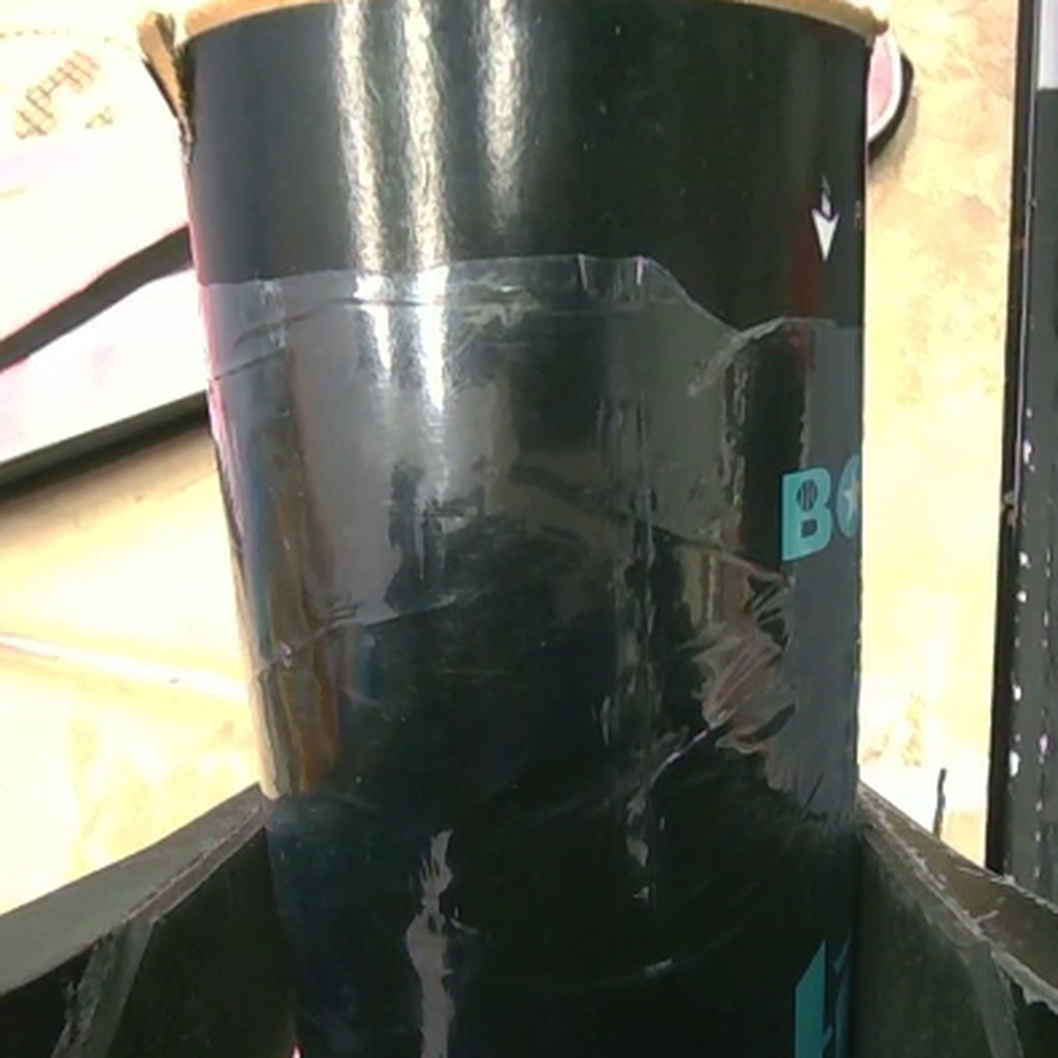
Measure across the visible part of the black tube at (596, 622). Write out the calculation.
Physical span ≈ 5.8 cm
Opposite edges: (245, 622), (858, 622)
Span in pixels = 858 - 245 = 613 px
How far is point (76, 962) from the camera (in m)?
0.080
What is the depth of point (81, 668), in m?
0.410
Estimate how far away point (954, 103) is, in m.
0.441
